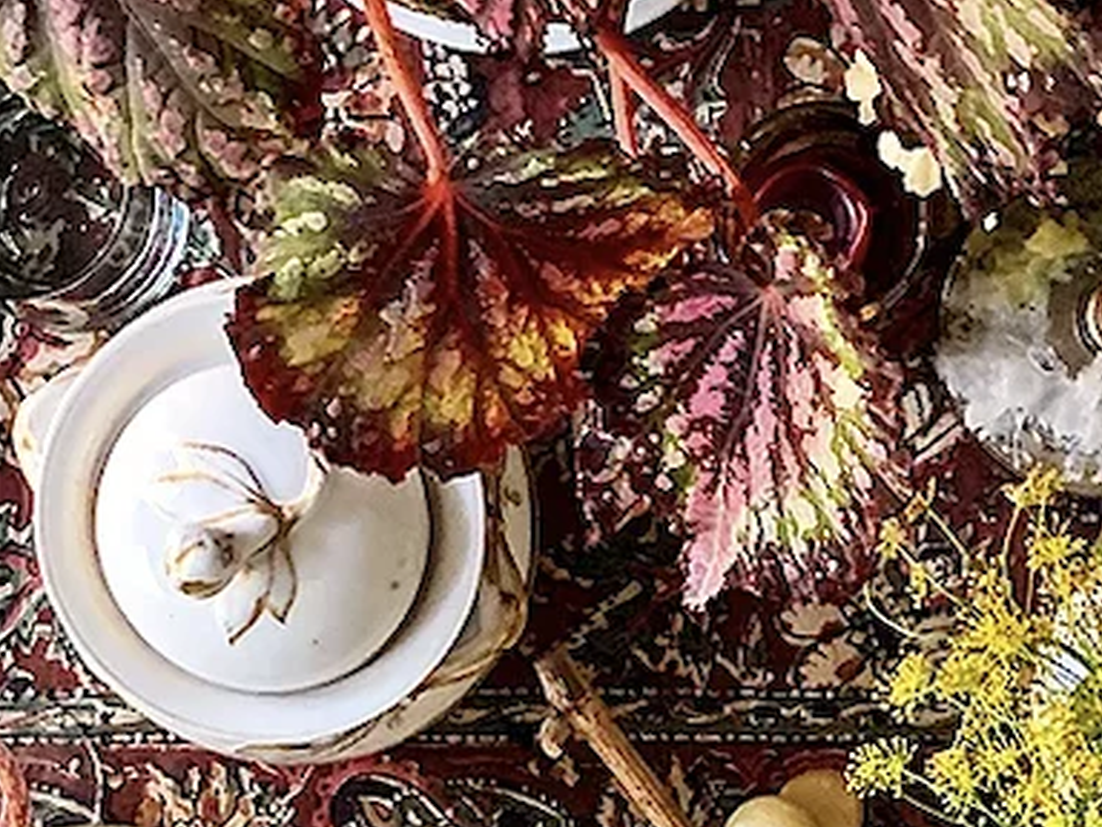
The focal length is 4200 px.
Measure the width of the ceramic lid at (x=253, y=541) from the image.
I'd say 0.11m.

